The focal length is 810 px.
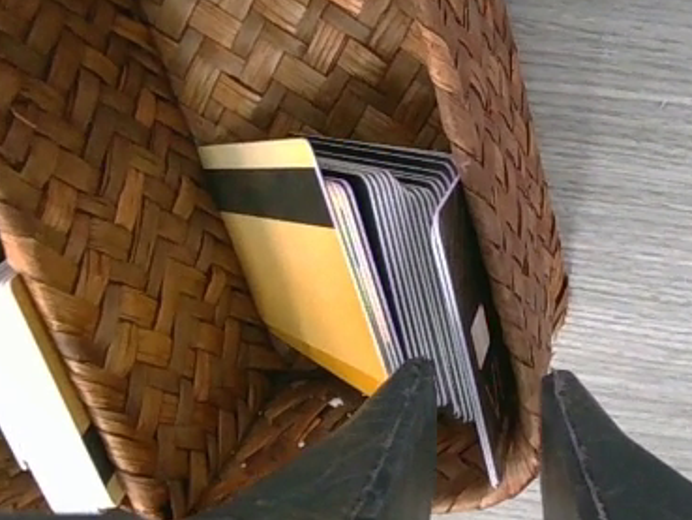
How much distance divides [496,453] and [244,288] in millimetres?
107

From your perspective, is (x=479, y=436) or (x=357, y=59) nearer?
(x=479, y=436)

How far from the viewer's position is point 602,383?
0.763ft

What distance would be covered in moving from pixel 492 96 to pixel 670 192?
0.07 meters

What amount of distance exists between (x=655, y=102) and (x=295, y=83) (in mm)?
95

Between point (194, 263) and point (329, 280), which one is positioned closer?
point (329, 280)

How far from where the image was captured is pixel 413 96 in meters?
0.22

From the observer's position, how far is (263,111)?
22.9cm

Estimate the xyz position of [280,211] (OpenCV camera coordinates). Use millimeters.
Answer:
(-15, -12, 205)

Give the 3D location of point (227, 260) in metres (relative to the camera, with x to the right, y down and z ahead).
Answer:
(-0.032, 0.000, 0.241)

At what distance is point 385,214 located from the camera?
0.17 meters

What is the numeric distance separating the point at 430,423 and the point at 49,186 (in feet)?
0.33

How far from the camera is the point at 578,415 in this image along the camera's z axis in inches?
4.24

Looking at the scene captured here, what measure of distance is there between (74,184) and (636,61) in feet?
0.44

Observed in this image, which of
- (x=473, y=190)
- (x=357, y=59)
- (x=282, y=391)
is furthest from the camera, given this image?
(x=282, y=391)

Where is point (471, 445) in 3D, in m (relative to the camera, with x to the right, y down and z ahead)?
(0.027, 0.040, 0.170)

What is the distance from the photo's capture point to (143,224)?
0.686ft

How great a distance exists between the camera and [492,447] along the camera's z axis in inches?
6.40

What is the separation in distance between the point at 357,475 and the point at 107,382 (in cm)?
10.7

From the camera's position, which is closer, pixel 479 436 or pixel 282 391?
pixel 479 436

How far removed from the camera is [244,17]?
0.22 m

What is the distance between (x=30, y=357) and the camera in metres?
0.17

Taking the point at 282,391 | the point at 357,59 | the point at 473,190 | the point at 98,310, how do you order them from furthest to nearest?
the point at 282,391 → the point at 357,59 → the point at 98,310 → the point at 473,190
